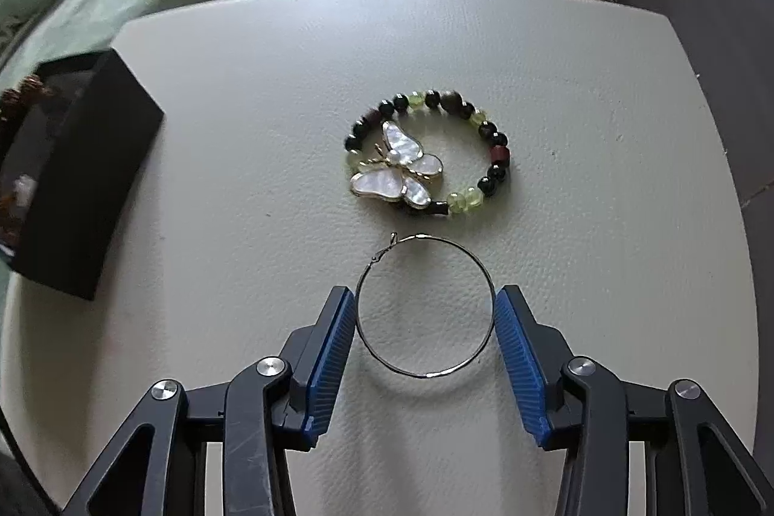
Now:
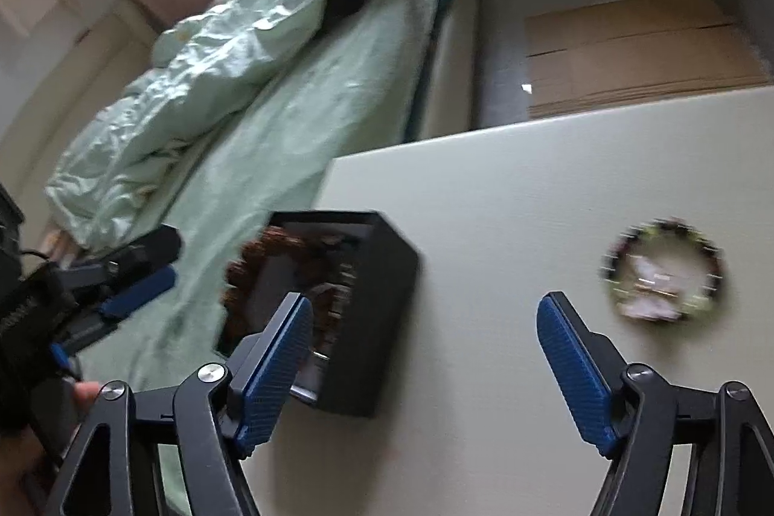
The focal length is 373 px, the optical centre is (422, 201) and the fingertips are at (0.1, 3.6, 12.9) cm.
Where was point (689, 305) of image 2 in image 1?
[452, 195]
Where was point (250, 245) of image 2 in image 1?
[9, 95]
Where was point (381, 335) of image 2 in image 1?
[97, 196]
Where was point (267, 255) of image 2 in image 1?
[23, 106]
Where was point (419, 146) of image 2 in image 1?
[206, 7]
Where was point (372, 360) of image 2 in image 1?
[84, 225]
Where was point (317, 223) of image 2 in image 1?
[70, 73]
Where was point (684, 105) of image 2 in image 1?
out of view
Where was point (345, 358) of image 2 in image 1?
[47, 217]
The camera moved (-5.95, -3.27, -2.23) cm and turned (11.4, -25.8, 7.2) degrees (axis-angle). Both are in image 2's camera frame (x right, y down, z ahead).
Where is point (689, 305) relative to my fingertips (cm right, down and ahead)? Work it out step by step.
Match in image 1: (452, 195)
Lens distortion: too large to triangulate
Depth ≈ 14.8 cm
Right of the camera ≈ 13.6 cm
Down from the camera ≈ 5.2 cm
From the fingertips = (right, down, depth) − fingertips = (13.6, 5.2, 14.8) − (0.1, 3.6, 12.9) = (13.5, 1.6, 1.9) cm
Would the fingertips close on that exact spot? no
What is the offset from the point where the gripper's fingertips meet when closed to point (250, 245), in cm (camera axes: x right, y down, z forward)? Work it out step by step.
Match in image 1: (9, 95)
Lens distortion: too large to triangulate
Depth ≈ 22.4 cm
Right of the camera ≈ -11.2 cm
Down from the camera ≈ 2.8 cm
From the fingertips = (right, down, depth) − fingertips = (-11.2, 2.8, 22.4) − (0.1, 3.6, 12.9) = (-11.3, -0.8, 9.5) cm
Would the fingertips close on that exact spot? no
